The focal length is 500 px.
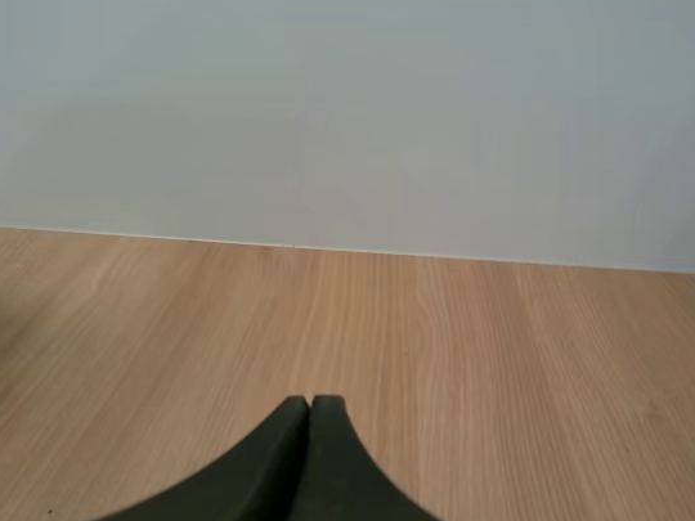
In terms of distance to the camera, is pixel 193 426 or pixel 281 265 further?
pixel 281 265

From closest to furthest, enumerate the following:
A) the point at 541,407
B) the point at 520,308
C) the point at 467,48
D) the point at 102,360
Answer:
1. the point at 541,407
2. the point at 102,360
3. the point at 467,48
4. the point at 520,308

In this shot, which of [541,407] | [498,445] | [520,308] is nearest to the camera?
[498,445]

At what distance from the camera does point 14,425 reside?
277 mm

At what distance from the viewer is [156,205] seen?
0.442 meters

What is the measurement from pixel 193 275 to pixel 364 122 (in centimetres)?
18.1

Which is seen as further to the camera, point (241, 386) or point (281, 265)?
point (281, 265)

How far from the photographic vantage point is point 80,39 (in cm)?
37.4

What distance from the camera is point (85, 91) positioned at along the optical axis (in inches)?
15.56

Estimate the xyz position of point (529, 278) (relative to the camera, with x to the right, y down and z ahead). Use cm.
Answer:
(15.3, 1.5, 41.1)

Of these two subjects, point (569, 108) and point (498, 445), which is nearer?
point (498, 445)

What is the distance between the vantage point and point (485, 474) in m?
0.251

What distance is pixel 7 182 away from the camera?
44.6 centimetres

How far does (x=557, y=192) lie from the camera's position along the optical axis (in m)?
0.395

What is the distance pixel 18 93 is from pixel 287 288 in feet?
0.850

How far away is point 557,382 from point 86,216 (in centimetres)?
41.3

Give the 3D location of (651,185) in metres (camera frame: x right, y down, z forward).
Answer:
(0.241, -0.059, 0.384)

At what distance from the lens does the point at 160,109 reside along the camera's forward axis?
397mm

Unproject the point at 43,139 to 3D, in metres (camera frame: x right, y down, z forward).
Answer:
(-0.249, -0.099, 0.421)

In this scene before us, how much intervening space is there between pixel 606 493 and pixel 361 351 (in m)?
0.163

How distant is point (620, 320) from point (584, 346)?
0.049m

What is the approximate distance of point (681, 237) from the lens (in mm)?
404

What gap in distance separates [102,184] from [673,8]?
45.0 cm
